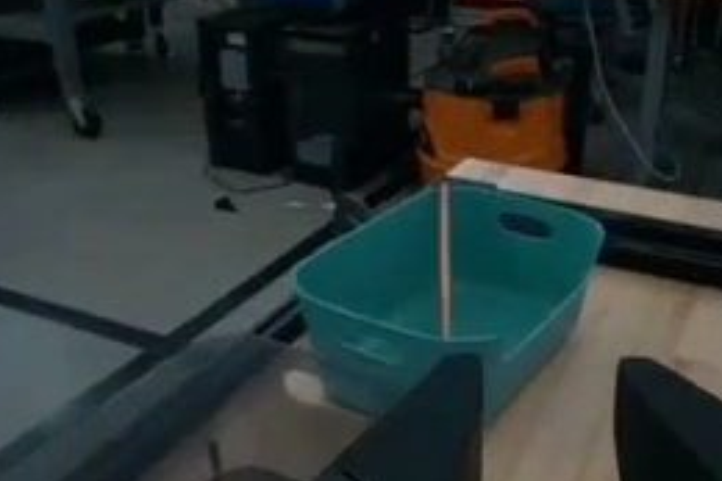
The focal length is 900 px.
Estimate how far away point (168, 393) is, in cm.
52.5
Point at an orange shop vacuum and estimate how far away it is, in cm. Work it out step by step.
Location: (495, 79)
Endpoints: (423, 97), (565, 97)
Apparent size = 565 − 423 = 142 px
True size ≈ 44.0 cm
Depth = focal length × true size / apparent size = 900 × 44.0 / 142 = 278.9 cm
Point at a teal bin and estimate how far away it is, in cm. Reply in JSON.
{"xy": [526, 243], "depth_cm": 66.6}
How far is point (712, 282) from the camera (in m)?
0.725
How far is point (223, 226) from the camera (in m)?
2.808
